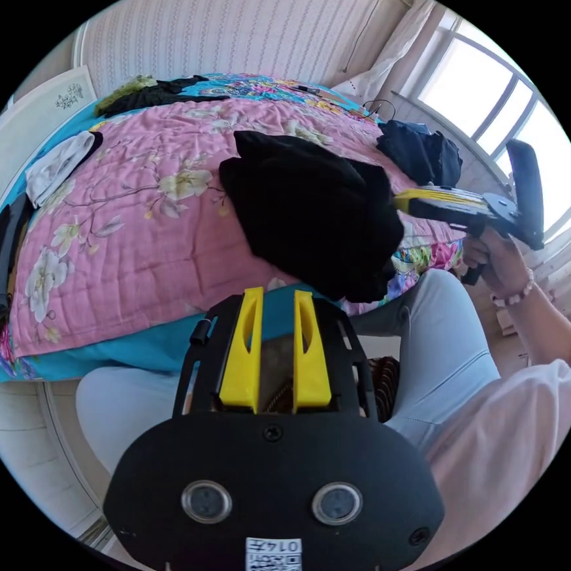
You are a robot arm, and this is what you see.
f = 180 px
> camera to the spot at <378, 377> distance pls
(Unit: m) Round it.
~0.39 metres
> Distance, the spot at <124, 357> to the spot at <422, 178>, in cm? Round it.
~119 centimetres
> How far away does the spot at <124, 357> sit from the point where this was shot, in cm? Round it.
~23 centimetres
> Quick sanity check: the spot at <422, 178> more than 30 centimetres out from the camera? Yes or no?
yes
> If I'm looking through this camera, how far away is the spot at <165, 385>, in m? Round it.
~0.25 metres
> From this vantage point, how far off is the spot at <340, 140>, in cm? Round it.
~64 centimetres
